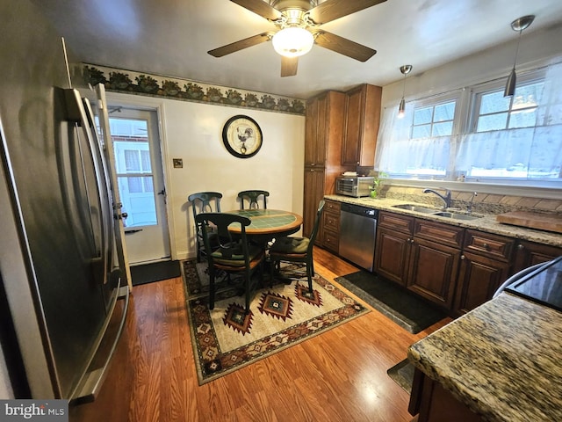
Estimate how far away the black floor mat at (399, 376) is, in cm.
150.1
